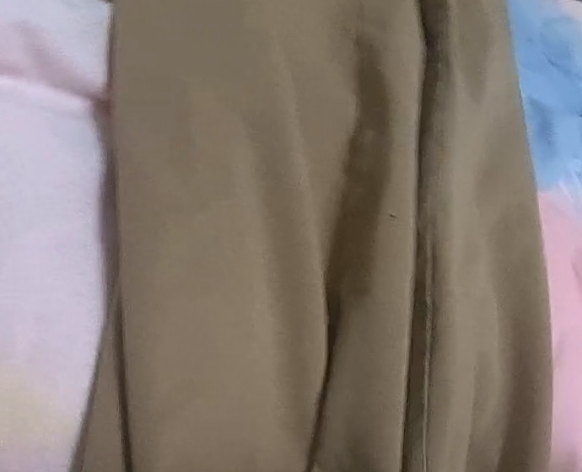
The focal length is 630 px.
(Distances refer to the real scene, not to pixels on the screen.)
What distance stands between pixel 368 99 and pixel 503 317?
102 millimetres

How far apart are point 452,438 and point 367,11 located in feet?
0.530

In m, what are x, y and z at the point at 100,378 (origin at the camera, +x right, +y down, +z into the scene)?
(-0.045, 0.033, 0.142)

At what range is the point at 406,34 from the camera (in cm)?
23.9

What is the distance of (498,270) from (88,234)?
168mm

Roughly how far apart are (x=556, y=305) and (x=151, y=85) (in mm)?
234

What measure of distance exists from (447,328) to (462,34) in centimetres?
14.7

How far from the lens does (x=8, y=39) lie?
0.155 meters

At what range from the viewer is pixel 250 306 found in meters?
0.164

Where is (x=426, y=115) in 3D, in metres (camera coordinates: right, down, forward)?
(0.052, -0.048, 0.237)

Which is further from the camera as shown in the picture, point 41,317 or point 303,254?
point 303,254

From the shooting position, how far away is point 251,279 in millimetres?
167

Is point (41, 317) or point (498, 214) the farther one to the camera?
point (498, 214)

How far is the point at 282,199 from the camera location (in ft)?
0.586

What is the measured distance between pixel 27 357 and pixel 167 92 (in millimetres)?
83

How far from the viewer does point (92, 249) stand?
152mm

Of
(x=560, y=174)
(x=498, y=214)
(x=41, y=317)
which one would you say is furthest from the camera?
(x=560, y=174)

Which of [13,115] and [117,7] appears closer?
[13,115]

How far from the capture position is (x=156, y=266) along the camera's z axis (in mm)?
154

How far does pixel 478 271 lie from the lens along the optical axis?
23.7 centimetres

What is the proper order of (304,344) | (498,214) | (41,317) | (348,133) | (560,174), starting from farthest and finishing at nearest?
1. (560,174)
2. (498,214)
3. (348,133)
4. (304,344)
5. (41,317)

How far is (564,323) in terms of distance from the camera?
0.307m

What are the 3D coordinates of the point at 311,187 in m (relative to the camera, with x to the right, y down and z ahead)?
(0.007, -0.015, 0.196)
